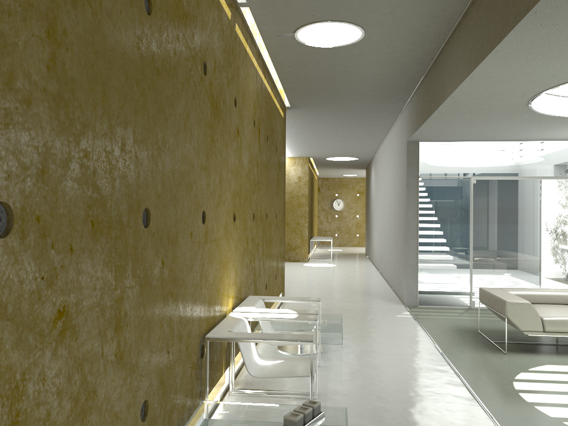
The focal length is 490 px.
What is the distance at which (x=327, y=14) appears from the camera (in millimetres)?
4485

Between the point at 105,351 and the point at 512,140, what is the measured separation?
756 centimetres

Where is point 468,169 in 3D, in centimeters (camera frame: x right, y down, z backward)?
(300, -71, -797)

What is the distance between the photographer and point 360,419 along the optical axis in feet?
11.6

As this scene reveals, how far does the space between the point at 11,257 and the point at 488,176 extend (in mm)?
7775

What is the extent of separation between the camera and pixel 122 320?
205cm

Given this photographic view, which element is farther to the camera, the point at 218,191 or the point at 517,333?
the point at 517,333

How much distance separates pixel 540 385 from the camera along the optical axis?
430 centimetres

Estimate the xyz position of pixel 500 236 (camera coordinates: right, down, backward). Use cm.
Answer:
(347, 38, -788)

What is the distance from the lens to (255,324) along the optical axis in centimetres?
545

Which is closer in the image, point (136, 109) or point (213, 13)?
point (136, 109)

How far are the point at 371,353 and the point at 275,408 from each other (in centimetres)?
250

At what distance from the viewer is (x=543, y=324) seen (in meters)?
5.22

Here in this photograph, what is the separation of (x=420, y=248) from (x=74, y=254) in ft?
23.1

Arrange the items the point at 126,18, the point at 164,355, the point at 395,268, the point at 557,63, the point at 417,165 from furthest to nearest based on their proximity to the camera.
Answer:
the point at 395,268, the point at 417,165, the point at 557,63, the point at 164,355, the point at 126,18

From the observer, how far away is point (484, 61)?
153 inches

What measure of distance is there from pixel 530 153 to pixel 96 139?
7.66 m

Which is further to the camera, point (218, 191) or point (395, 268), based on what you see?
point (395, 268)

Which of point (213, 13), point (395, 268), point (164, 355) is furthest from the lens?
point (395, 268)

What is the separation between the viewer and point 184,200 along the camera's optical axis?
288cm

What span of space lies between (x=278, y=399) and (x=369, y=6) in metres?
3.41

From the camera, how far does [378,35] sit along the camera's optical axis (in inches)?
196

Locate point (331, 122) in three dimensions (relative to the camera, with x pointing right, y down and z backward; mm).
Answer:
(935, -1777, -9700)
